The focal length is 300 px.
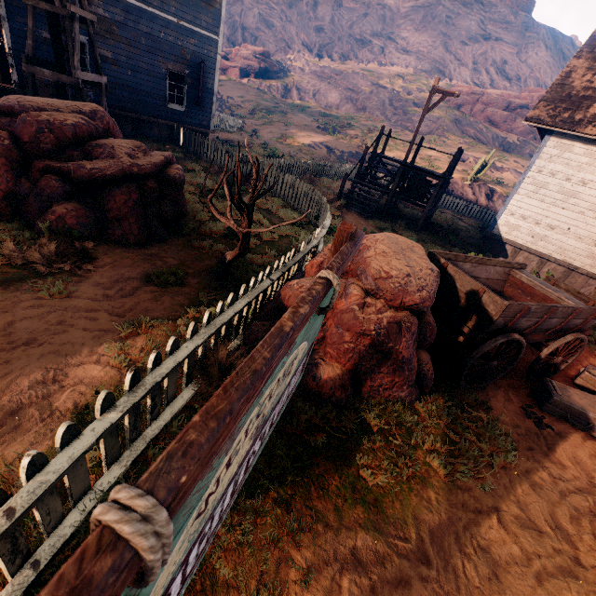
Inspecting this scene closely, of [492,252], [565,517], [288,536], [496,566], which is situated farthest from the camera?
[492,252]

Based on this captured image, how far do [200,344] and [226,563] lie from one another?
1.77 m

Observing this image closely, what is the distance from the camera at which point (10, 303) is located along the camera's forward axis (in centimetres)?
391

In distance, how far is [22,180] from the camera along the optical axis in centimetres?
531

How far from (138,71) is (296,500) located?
17.5 meters

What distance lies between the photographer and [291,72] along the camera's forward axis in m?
50.5

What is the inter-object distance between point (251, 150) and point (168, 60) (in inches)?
308

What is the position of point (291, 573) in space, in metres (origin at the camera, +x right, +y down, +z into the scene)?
(-0.05, 2.14, 2.32)

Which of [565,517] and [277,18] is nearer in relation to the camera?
[565,517]

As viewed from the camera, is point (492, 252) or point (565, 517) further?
point (492, 252)

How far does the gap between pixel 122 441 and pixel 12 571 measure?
104cm

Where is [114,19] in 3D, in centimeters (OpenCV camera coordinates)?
(-740, -1122, 1199)

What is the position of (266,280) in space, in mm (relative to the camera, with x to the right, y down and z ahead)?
(-456, -252, 4355)

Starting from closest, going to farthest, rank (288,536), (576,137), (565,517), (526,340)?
(288,536), (565,517), (526,340), (576,137)

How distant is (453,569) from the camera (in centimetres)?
262

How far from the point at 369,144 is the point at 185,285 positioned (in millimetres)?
33438

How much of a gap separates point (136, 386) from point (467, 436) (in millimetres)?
4004

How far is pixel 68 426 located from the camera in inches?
72.5

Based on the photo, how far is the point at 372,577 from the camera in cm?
241

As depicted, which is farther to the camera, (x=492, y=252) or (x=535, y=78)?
(x=535, y=78)

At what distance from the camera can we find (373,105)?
44625 millimetres

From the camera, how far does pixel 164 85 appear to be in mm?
14133

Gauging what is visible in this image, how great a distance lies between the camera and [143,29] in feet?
41.6
